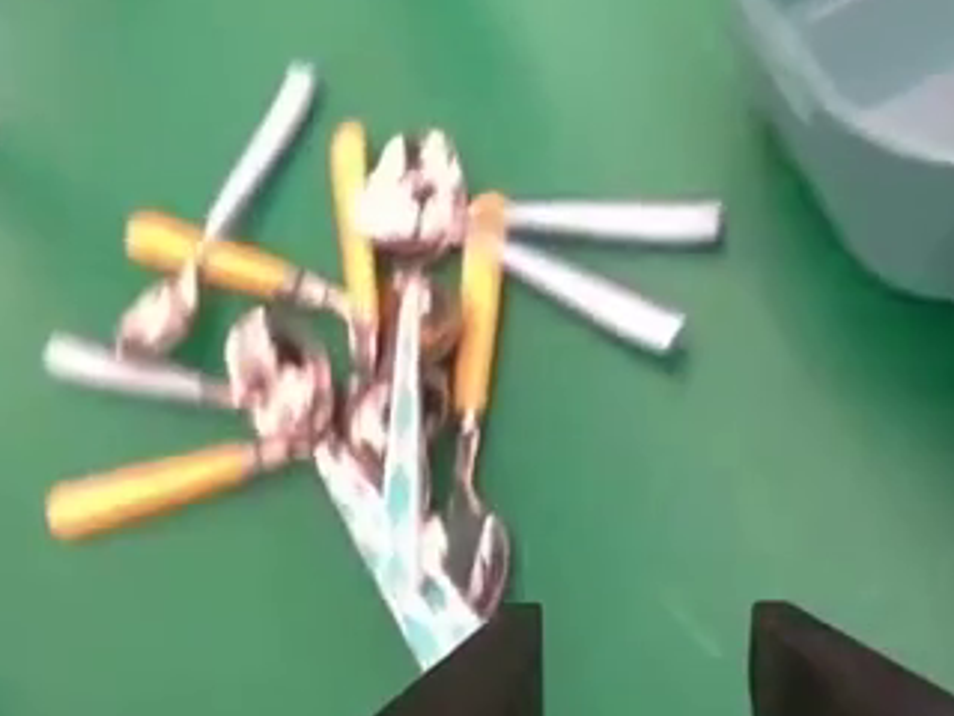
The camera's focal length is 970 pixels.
Q: Would you need to subtract from the orange handle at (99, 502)'s x-coordinate to reach the centre's x?
A: no
Q: If the gripper visits the orange handle and then comes home, is the outward part of the trip rightward as seen from the wrist camera?
A: no
